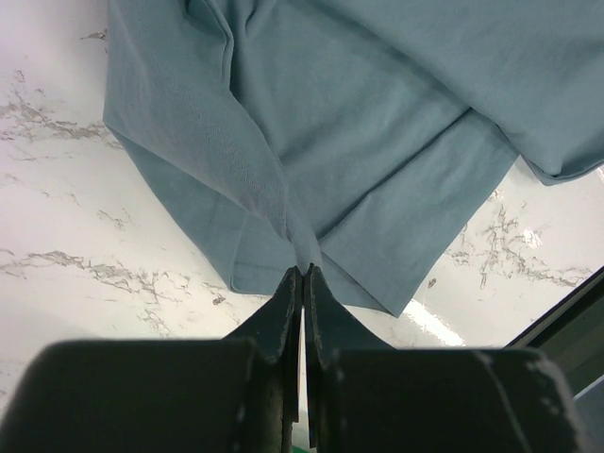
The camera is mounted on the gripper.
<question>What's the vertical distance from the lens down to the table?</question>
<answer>The lens's height over the table is 257 mm.</answer>
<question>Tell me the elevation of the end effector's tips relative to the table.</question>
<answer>The fingertips are 132 mm off the table.</answer>
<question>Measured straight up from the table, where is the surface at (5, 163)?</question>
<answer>Measured up from the table, the surface at (5, 163) is at 0 mm.</answer>
